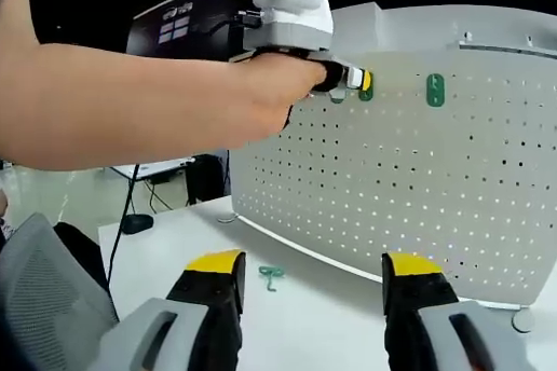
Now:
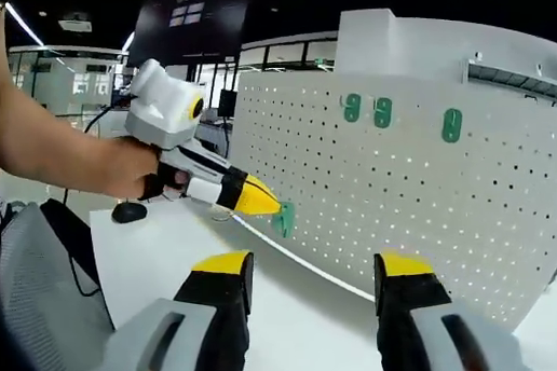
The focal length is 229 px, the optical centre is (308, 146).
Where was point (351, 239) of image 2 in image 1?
[353, 222]
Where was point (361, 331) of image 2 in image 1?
[374, 315]
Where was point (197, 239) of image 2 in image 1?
[203, 242]
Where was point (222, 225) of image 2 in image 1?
[229, 226]
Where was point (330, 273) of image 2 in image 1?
[338, 259]
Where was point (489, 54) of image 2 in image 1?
[478, 33]
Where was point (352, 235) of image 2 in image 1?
[354, 217]
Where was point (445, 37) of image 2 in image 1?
[432, 22]
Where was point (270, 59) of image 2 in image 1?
hidden
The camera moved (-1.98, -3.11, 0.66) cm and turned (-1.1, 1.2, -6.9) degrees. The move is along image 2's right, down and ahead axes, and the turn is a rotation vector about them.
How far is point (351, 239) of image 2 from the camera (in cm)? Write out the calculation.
Match in image 1: (353, 222)
Lens distortion: too large to triangulate
Depth by eye ≈ 35.7 cm
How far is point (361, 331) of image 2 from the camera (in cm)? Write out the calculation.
Match in image 1: (374, 315)
Lens distortion: too large to triangulate
Depth by eye ≈ 25.4 cm
